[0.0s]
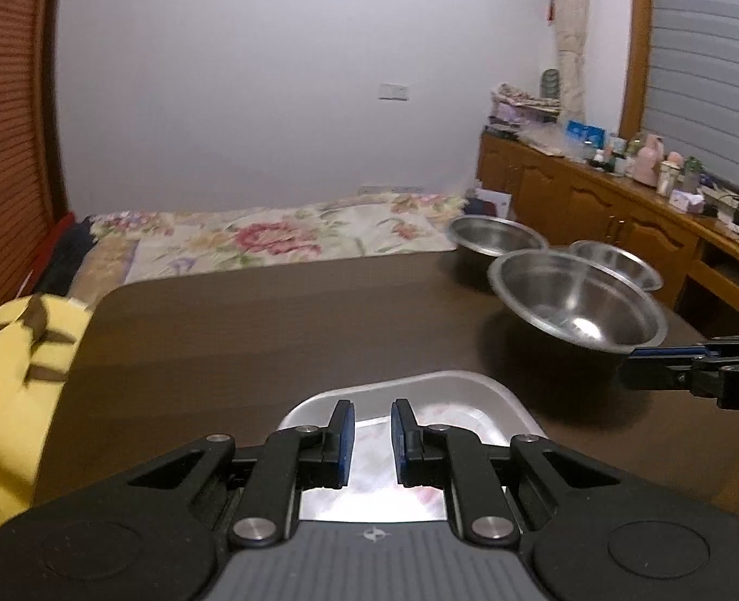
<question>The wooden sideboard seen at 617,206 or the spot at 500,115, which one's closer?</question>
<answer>wooden sideboard seen at 617,206</answer>
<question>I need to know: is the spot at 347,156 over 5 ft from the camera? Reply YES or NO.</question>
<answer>YES</answer>
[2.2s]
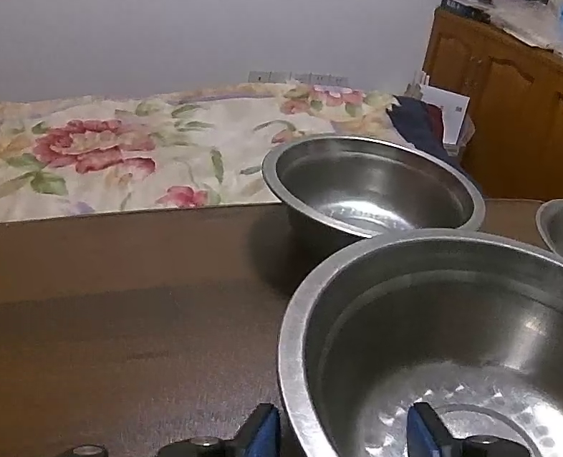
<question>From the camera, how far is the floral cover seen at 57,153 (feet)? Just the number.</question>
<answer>3</answer>
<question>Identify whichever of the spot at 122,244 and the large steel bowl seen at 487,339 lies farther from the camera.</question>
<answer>spot at 122,244</answer>
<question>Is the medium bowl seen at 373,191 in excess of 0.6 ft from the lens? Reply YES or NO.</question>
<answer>YES</answer>
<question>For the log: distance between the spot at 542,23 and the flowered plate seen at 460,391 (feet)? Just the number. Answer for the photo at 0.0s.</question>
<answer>9</answer>
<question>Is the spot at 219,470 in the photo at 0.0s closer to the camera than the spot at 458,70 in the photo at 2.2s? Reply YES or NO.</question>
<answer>YES</answer>
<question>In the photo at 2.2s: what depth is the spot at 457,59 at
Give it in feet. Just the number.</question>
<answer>7</answer>
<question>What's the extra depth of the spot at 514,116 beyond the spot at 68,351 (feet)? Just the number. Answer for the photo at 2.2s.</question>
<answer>5</answer>
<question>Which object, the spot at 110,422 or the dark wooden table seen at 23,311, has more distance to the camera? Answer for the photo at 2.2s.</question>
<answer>dark wooden table seen at 23,311</answer>
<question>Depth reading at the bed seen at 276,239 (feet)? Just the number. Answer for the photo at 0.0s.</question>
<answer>4</answer>
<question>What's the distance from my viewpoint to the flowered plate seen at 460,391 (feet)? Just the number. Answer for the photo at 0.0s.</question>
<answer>1</answer>
